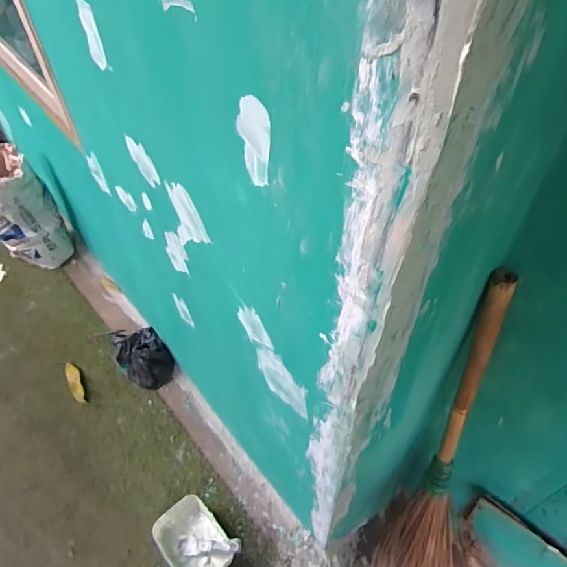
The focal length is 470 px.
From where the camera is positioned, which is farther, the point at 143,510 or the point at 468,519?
the point at 143,510

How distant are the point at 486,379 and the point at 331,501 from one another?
1.323ft

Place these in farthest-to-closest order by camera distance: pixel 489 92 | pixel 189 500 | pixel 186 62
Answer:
pixel 189 500, pixel 186 62, pixel 489 92

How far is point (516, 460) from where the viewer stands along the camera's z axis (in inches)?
34.60

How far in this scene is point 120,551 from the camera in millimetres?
1321

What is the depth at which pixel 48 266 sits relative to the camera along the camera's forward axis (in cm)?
198.9

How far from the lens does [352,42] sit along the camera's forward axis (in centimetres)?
31.0

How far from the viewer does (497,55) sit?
0.28 metres

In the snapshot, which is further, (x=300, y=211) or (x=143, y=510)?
(x=143, y=510)

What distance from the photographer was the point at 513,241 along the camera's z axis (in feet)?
1.99

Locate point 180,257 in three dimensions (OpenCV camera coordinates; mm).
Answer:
(-206, -51, 938)

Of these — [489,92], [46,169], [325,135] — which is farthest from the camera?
[46,169]

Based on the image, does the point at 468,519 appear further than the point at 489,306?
Yes

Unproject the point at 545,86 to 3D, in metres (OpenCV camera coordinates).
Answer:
(0.209, -0.157, 0.376)

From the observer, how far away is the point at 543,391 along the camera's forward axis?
721 millimetres

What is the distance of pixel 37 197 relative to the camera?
1.82m

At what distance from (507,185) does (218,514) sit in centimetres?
124.2

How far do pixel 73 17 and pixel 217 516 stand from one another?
49.05 inches

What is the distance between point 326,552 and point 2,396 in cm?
118.9

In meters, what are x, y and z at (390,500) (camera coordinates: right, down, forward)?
(0.298, 0.605, 1.314)

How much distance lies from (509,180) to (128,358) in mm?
1389

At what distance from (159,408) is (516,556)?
1084mm

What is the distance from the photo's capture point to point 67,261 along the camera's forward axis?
2.04 metres
